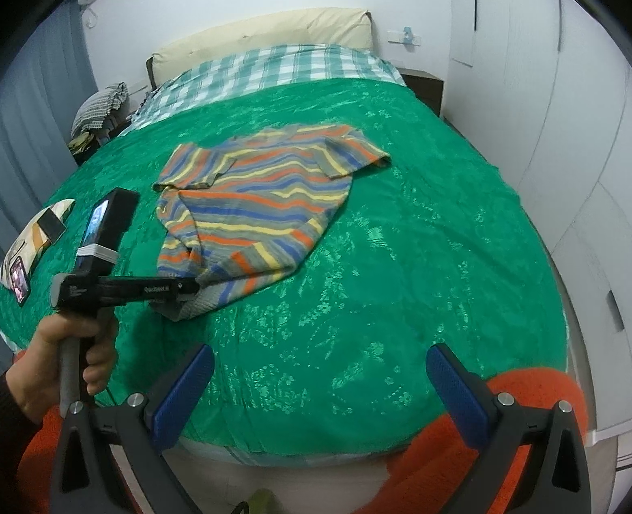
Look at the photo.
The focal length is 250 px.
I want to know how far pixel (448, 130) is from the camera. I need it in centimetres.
50.0 centimetres
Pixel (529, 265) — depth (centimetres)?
25.0 centimetres
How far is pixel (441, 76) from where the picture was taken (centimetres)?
134.7 centimetres
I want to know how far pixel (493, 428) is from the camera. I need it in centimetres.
5.0 centimetres
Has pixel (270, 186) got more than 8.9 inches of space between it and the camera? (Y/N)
Y
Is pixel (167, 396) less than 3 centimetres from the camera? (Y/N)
N
